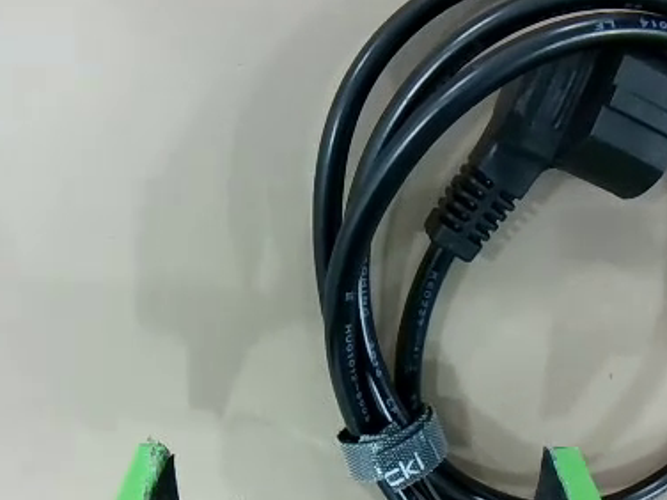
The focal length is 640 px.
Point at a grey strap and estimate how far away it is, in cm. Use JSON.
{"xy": [387, 460], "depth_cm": 14.3}
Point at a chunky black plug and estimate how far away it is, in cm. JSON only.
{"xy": [630, 107], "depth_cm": 11.6}
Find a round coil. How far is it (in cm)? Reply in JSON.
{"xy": [348, 273], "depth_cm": 13.4}
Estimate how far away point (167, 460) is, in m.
0.12
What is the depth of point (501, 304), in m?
0.16
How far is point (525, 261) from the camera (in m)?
0.15
